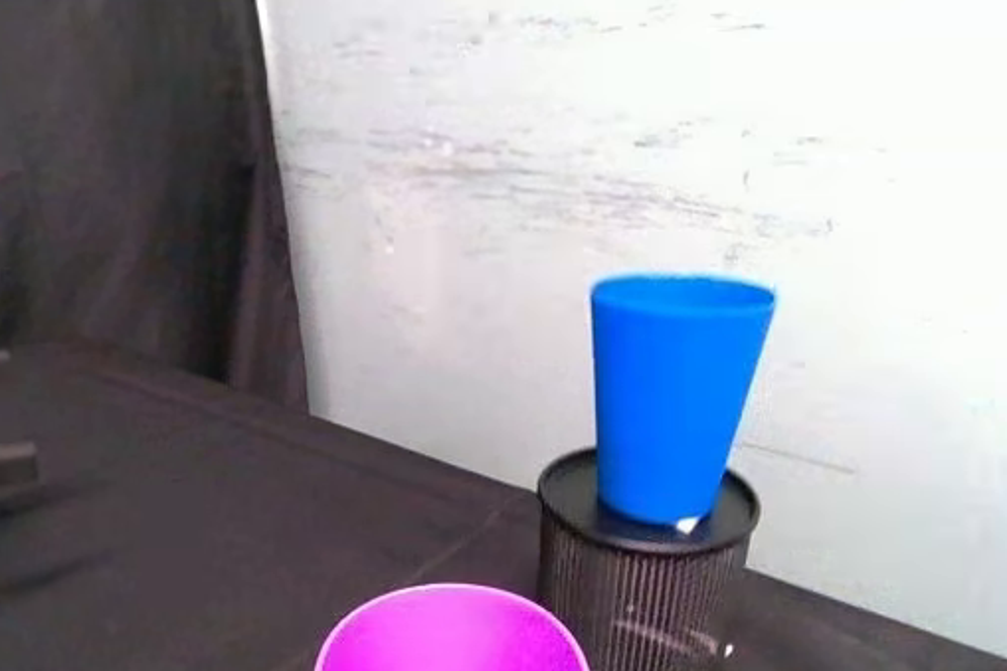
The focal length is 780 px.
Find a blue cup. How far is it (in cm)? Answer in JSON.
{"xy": [677, 339], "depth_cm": 25.2}
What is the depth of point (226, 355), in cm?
100.4
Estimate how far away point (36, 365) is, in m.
0.772
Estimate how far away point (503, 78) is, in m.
0.722
